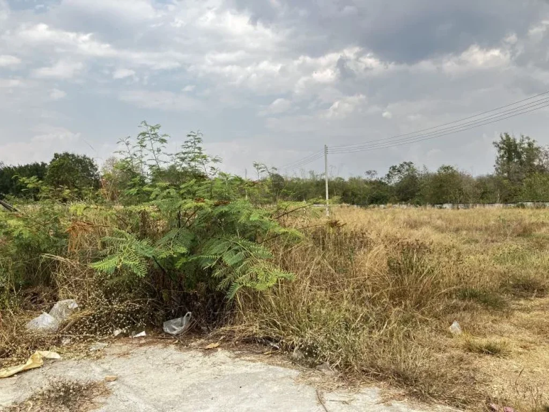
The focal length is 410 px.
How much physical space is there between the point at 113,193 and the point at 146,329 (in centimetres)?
204

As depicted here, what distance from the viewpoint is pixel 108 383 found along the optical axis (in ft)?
9.59

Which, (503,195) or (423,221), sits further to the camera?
(503,195)

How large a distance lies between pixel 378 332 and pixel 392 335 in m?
0.27

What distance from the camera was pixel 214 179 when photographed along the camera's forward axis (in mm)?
4223

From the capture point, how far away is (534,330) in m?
4.24

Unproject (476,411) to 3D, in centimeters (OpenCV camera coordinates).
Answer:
(119, 121, 245)

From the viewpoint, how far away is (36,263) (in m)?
4.77

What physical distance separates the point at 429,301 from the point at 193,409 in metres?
3.07

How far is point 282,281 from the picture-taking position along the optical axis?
4.00 m

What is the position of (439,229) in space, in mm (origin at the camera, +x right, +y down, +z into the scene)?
(5475, 772, 13734)

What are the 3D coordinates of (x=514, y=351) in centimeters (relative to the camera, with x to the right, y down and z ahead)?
(211, 127, 364)

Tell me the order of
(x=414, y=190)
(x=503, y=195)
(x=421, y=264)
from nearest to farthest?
(x=421, y=264)
(x=503, y=195)
(x=414, y=190)

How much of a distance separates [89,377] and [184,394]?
800mm

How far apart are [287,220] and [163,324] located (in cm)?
211

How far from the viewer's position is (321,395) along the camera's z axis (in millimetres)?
2646

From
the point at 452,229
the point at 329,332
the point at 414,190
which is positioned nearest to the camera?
the point at 329,332

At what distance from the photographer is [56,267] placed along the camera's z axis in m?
4.70

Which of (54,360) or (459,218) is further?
(459,218)

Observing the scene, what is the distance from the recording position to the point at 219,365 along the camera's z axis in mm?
3211

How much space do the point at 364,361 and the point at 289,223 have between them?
8.64 ft

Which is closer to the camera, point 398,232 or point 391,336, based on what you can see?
point 391,336

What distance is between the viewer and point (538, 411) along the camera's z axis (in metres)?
2.41
